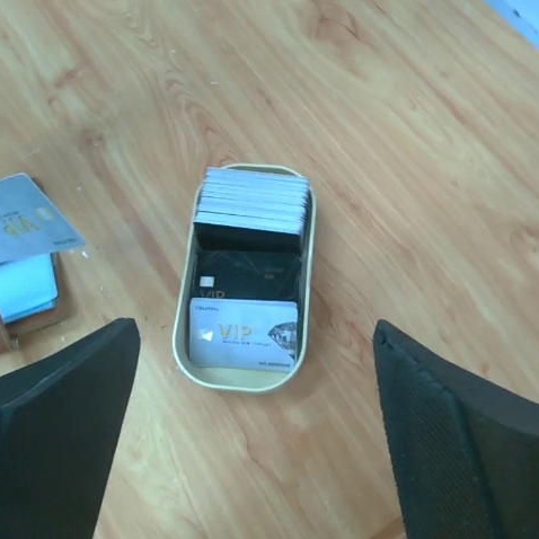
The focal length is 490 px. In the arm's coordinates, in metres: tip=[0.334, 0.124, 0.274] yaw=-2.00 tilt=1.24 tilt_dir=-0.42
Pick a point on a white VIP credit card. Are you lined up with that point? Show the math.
White VIP credit card: pixel (243, 329)
Going straight down, the gripper lands at: (270, 410)
Gap right in the image ≈ -0.022 m
Gap up in the image ≈ 0.060 m
Image right, in the arm's axes = (cos(yaw), sin(yaw)) = (cos(-2.00), sin(-2.00)) = (-0.416, -0.909)
Image up, in the arm's axes = (-sin(yaw), cos(yaw)) = (0.909, -0.416)
Move = gap right * image right + gap up * image up = -0.022 * (-0.416, -0.909) + 0.060 * (0.909, -0.416) = (0.064, -0.005) m
Goal = tip + move = (0.334, 0.124) + (0.064, -0.005) = (0.398, 0.119) m
Length of the move = sqrt(0.064^2 + (-0.005)^2) = 0.064 m
Lined up (within 0.02 m)? 0.064 >= 0.02, so no
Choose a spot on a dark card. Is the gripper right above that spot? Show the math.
Dark card: pixel (236, 275)
Going straight down, the gripper lands at: (270, 410)
Gap right in the image ≈ -0.028 m
Gap up in the image ≈ 0.105 m
Image right, in the arm's axes = (cos(yaw), sin(yaw)) = (cos(-2.00), sin(-2.00)) = (-0.416, -0.909)
Image up, in the arm's axes = (-sin(yaw), cos(yaw)) = (0.909, -0.416)
Move = gap right * image right + gap up * image up = -0.028 * (-0.416, -0.909) + 0.105 * (0.909, -0.416) = (0.107, -0.018) m
Goal = tip + move = (0.334, 0.124) + (0.107, -0.018) = (0.441, 0.106) m
Length of the move = sqrt(0.107^2 + (-0.018)^2) = 0.109 m
Lined up (within 0.02 m)? 0.109 >= 0.02, so no
